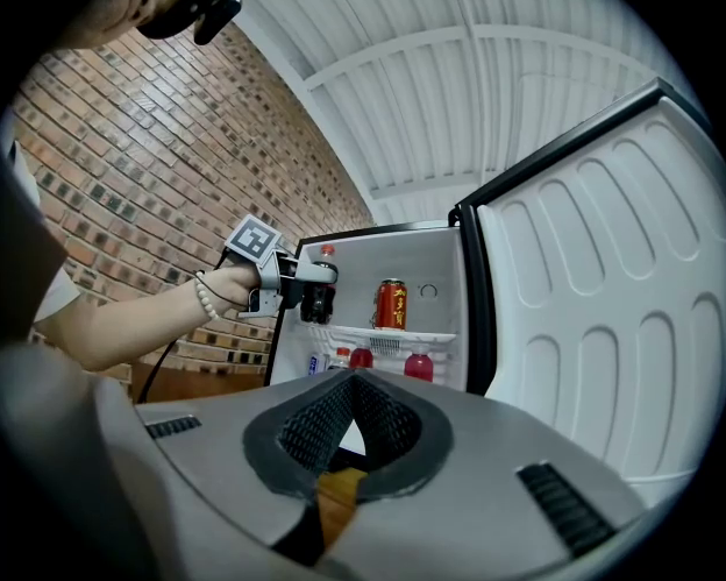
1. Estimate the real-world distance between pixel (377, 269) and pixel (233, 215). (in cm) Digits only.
65.5
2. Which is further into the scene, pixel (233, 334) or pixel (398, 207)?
pixel (398, 207)
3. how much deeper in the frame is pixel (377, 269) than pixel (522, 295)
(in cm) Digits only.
33.8
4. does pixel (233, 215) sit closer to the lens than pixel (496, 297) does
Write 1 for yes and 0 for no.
0
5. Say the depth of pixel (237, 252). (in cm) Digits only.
21.6
